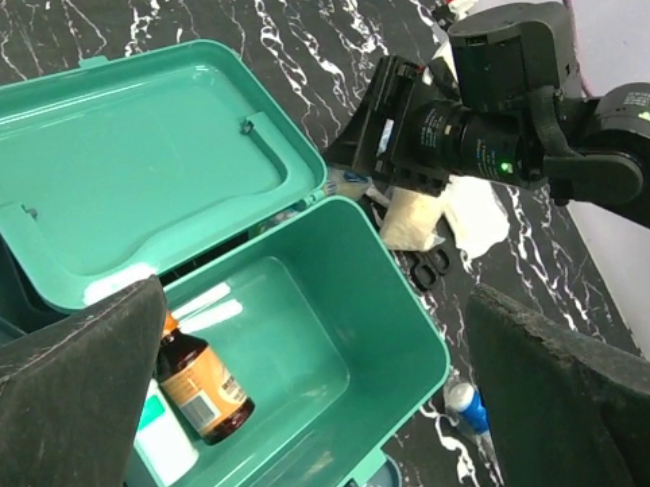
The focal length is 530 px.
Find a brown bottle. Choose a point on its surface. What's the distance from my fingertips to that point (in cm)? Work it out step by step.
Where the fingertips would meet: at (311, 293), depth ≈ 14.9 cm
Brown bottle: at (207, 391), depth ≈ 36.8 cm
Ahead = object depth - fingertip depth = 36.8 - 14.9 = 21.9 cm
Right of the fingertips ≈ -7.6 cm
Down from the fingertips ≈ 9.7 cm
Total distance = √(ahead² + right² + down²) = √(21.9² + (-7.6)² + 9.7²) = 25.1 cm
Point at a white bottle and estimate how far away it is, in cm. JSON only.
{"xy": [161, 437], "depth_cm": 34.3}
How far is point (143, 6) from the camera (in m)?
0.511
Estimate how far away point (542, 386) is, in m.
0.096
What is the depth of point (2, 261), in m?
0.371
